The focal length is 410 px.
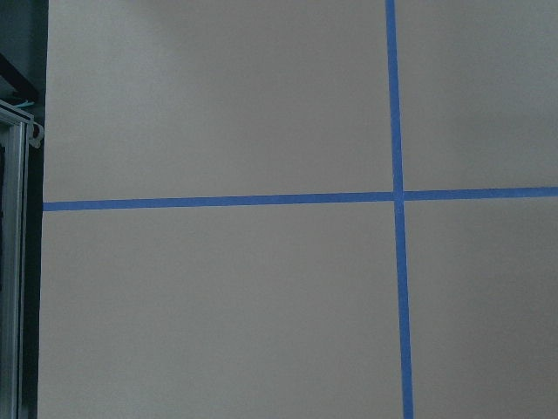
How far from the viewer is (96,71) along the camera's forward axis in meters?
0.464

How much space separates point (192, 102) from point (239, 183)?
4.19 inches

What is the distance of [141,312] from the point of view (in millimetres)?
436

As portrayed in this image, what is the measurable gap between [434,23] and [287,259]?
29.9 cm

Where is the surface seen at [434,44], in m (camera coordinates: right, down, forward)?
(0.166, -0.179, 0.434)

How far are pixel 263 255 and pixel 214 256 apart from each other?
53 mm

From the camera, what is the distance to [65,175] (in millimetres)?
456

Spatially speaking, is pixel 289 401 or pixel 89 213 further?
pixel 89 213

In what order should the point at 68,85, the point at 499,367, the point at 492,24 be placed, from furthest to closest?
the point at 68,85 → the point at 492,24 → the point at 499,367

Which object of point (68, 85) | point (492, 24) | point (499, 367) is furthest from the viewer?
point (68, 85)

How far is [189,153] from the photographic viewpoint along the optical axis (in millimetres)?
447

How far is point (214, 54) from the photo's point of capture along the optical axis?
45.4cm

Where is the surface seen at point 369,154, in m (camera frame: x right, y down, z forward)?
(0.095, -0.060, 0.430)

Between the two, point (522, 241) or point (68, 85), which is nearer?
point (522, 241)

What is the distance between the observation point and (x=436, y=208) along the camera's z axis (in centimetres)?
41.9

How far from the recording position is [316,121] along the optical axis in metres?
0.438

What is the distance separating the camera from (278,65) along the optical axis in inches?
17.58

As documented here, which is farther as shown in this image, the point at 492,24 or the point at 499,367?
the point at 492,24

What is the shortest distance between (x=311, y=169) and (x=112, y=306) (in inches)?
10.27

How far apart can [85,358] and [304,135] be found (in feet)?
1.107

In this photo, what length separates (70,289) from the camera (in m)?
0.445

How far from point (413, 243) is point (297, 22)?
0.271 m

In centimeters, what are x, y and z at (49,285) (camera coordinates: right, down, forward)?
(-25.4, 8.2, 44.7)
